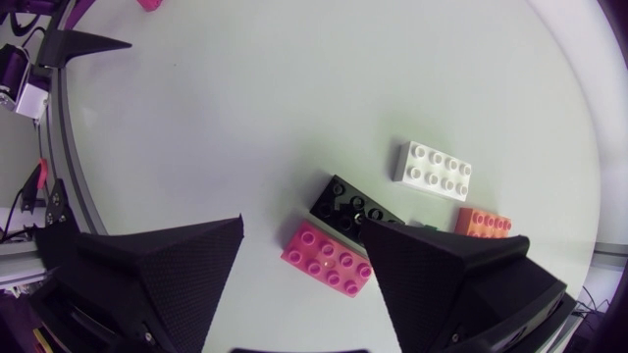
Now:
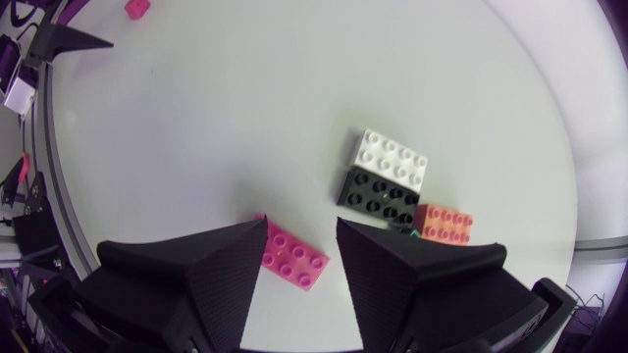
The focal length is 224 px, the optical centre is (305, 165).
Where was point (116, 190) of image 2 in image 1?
[143, 195]
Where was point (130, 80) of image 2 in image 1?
[150, 76]
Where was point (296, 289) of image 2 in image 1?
[343, 297]
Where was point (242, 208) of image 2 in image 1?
[286, 214]
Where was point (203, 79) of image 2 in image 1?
[235, 72]
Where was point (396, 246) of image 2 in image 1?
on the gripper
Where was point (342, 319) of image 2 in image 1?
[381, 321]
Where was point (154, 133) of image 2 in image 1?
[183, 133]
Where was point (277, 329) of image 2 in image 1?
[316, 333]
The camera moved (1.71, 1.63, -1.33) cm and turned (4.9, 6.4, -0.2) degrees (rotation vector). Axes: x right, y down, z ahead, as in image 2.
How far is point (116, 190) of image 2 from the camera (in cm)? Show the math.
In image 1: (143, 195)
Lens distortion: too large to triangulate
Depth by eye ≈ 16.0 cm
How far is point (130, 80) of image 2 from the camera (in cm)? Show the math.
In image 1: (150, 76)
Lens distortion: too large to triangulate
Depth by eye ≈ 18.1 cm
